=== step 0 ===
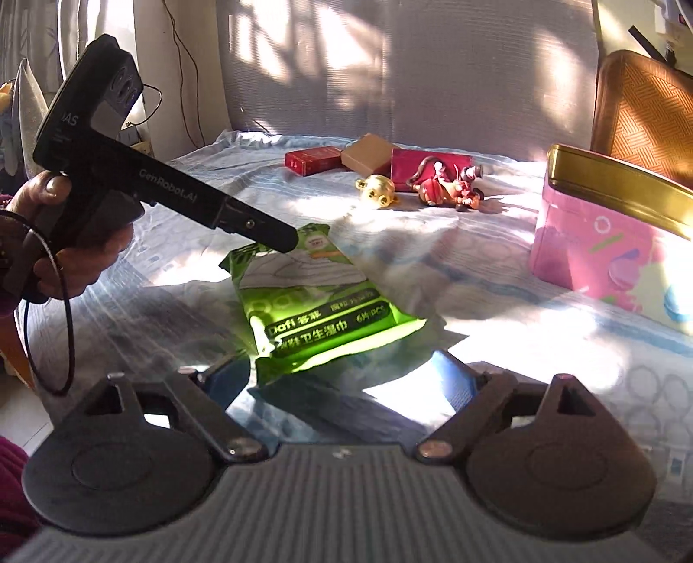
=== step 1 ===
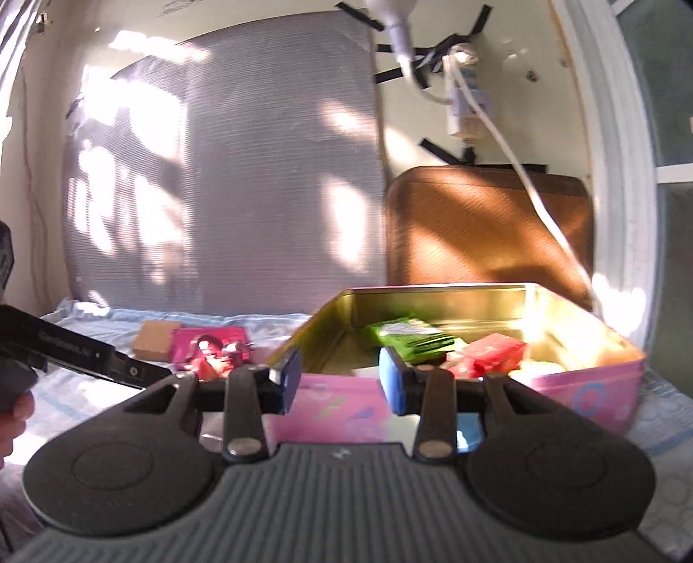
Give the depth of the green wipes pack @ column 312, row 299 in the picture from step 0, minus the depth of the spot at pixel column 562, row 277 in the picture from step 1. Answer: -26.9 centimetres
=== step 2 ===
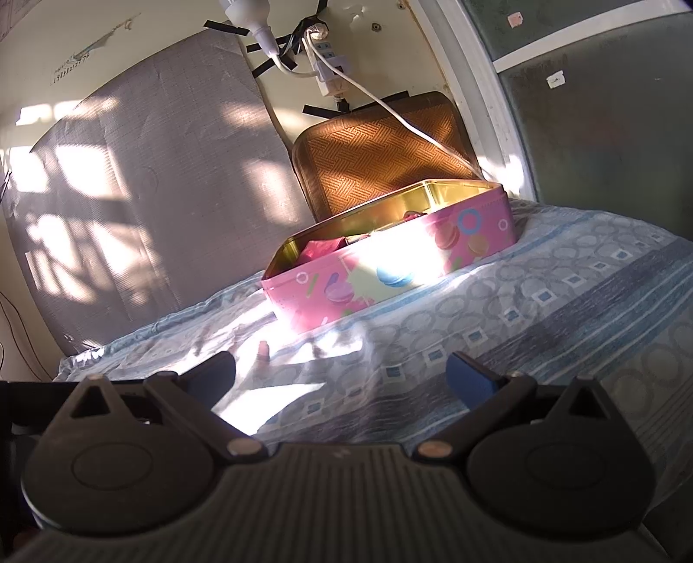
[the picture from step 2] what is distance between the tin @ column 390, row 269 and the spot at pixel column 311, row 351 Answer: 12.0 centimetres
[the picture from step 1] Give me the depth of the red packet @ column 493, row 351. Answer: 32.3 centimetres
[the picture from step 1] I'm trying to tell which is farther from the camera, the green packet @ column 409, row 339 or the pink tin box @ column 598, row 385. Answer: the green packet
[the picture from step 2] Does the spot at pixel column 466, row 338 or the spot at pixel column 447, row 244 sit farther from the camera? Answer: the spot at pixel column 447, row 244
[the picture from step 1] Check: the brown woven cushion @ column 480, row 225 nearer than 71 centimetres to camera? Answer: yep
